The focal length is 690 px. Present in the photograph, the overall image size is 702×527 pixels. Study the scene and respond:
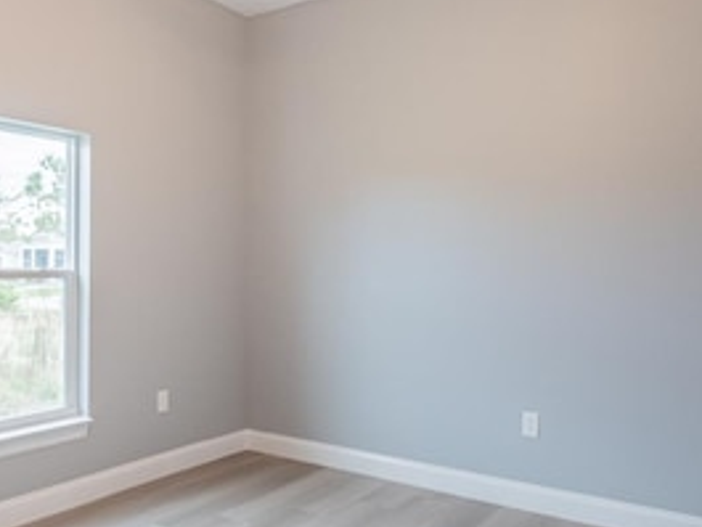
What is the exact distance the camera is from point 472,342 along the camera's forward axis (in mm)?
3606

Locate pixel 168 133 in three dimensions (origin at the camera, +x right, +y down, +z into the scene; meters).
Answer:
(-1.05, -0.74, 3.81)

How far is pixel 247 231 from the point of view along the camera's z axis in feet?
14.4

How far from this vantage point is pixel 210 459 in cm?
408

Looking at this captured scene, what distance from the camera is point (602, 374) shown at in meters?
3.28

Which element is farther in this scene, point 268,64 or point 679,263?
point 268,64

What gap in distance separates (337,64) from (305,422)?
2.12m

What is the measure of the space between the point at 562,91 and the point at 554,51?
0.65 feet

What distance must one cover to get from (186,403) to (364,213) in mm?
1501

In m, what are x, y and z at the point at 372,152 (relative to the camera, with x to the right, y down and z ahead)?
(0.10, -0.63, 3.91)

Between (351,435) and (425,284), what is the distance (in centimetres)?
98

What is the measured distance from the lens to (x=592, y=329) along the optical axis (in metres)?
3.30

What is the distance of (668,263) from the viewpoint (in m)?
3.13

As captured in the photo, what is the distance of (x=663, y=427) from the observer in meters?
3.15

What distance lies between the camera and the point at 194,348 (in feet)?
13.2

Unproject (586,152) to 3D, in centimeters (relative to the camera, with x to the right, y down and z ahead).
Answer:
(106, -52, 329)

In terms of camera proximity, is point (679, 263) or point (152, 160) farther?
point (152, 160)

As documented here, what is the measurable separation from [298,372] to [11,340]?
5.53 ft

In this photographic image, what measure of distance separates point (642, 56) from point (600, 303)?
1.11 meters

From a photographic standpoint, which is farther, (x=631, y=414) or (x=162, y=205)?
(x=162, y=205)

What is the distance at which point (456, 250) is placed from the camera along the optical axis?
11.9 ft
